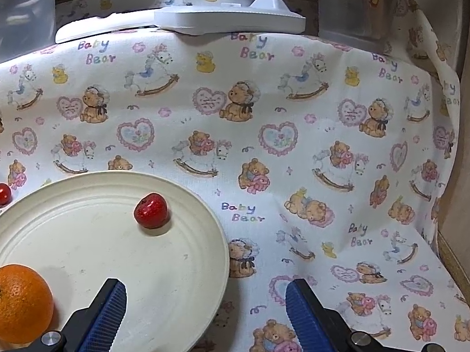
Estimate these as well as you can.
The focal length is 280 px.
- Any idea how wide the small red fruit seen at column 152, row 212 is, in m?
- 0.026 m.
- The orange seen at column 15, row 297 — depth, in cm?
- 12.0 cm.
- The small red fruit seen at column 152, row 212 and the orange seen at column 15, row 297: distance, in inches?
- 4.6 in.
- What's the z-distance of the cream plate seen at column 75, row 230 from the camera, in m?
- 0.210 m.
